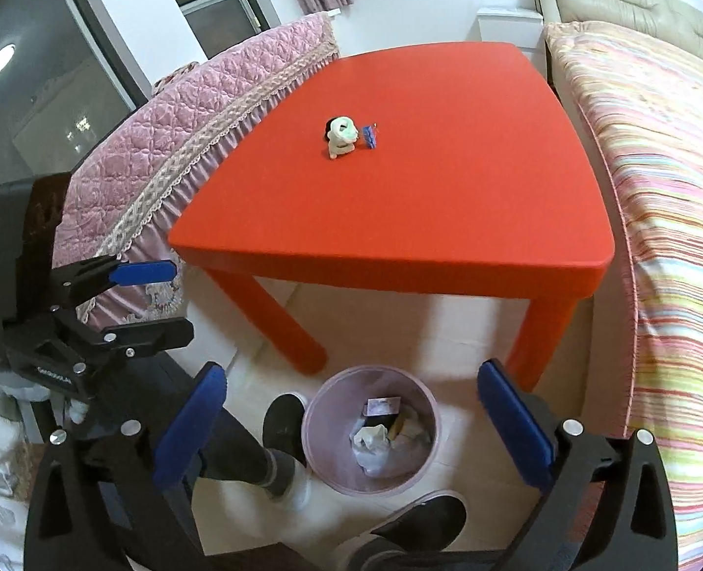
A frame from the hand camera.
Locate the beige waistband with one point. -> The camera can't see the beige waistband from here.
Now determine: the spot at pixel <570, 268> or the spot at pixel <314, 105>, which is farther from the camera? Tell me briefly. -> I think the spot at pixel <314, 105>.
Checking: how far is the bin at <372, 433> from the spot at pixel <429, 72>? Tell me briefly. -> Around 692 millimeters.
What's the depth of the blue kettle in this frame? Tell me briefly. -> I can't find the blue kettle in this picture.
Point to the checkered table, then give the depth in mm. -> I can't spot any checkered table.
